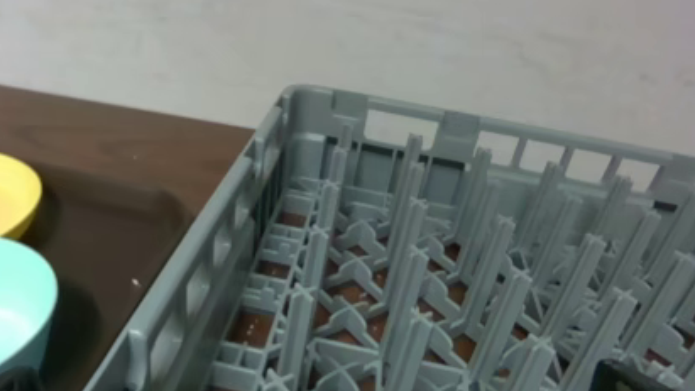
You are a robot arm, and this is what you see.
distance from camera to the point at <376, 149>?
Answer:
0.487 m.
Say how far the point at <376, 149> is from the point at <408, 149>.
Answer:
0.053 m.
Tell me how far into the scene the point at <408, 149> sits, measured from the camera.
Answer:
0.439 m.
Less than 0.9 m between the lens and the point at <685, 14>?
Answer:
Yes.
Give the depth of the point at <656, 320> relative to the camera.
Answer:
0.354 m.
